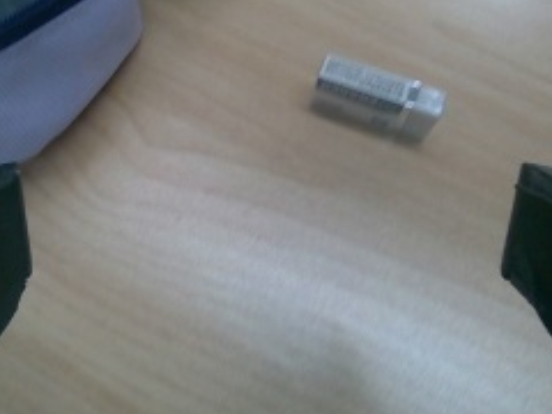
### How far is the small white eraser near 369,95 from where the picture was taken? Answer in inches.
I'd estimate 6.7 inches.

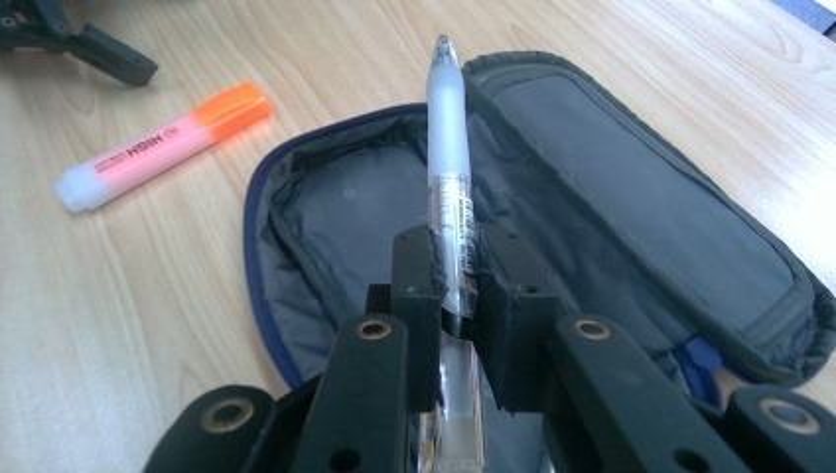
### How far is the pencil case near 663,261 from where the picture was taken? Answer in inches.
I'd estimate 7.4 inches.

